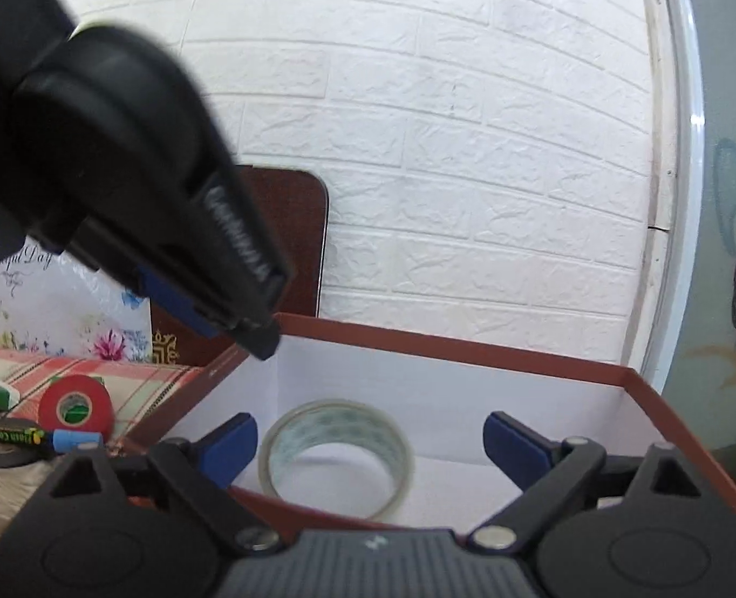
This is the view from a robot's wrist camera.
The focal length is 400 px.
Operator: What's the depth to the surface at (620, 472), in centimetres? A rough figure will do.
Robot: About 7 centimetres
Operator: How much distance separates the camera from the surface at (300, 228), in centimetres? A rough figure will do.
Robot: About 42 centimetres
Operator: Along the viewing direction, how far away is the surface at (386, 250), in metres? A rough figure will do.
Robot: About 0.46 metres
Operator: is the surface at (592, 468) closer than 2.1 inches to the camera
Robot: No
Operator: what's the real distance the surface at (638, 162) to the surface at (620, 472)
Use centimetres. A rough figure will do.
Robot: About 57 centimetres
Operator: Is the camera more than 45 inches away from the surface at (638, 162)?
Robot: No
